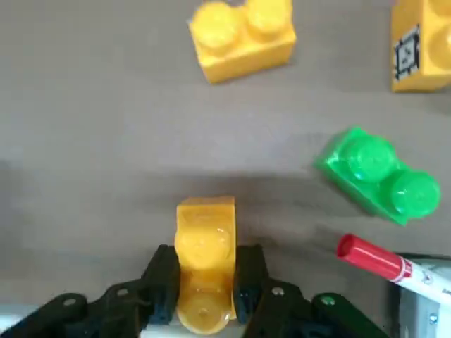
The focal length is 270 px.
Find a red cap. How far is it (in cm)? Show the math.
Pixel: (354, 250)
Endpoints: (368, 271), (379, 247)
Size in the image = √((379 − 368)² + (271 − 247)²) = 26 px
Actual size ≈ 1.5 cm
Distance from the camera = focal length × actual size / size in the image = 270 × 1.5 / 26 = 15.6 cm
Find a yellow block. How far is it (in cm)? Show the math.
Pixel: (206, 235)
Endpoints: (180, 265), (234, 265)
Size in the image = 234 − 180 = 54 px
Actual size ≈ 2.4 cm
Distance from the camera = focal length × actual size / size in the image = 270 × 2.4 / 54 = 12.0 cm
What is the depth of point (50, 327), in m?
0.081
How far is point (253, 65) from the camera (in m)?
0.195
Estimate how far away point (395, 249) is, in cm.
20.3
